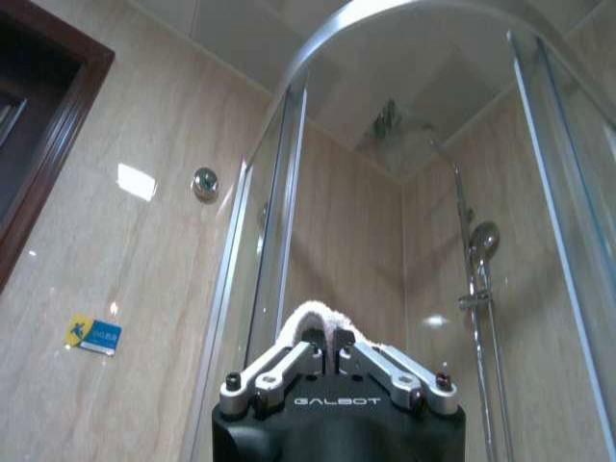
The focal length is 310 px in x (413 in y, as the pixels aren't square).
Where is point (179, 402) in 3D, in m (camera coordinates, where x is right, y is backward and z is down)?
(-0.381, -0.907, 0.362)

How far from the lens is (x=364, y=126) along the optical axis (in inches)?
57.99

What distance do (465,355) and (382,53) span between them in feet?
2.971

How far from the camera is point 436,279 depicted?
4.330 feet

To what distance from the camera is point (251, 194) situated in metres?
1.165

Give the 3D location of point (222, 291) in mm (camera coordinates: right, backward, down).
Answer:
(-289, -1031, 134)

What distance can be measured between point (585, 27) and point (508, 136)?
1.059 feet

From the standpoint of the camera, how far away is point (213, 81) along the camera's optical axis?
52.19 inches

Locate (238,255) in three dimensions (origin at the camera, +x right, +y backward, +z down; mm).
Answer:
(-249, -1078, 49)

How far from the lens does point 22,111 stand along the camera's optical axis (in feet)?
3.379

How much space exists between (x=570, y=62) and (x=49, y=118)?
5.148 feet

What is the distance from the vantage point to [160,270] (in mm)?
989

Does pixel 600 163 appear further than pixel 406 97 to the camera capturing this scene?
No

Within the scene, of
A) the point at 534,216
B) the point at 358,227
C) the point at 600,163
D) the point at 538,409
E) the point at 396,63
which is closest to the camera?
the point at 600,163

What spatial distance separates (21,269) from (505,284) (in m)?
1.453

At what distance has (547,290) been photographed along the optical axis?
0.954 meters

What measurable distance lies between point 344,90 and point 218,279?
31.62 inches

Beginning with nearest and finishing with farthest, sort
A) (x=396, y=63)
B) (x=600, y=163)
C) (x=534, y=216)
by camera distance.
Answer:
(x=600, y=163)
(x=534, y=216)
(x=396, y=63)

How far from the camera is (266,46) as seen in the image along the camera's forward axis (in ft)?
4.342

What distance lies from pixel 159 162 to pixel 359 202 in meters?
0.872

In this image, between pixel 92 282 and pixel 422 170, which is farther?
pixel 422 170

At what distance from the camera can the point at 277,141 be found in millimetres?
863

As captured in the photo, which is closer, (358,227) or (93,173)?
(93,173)
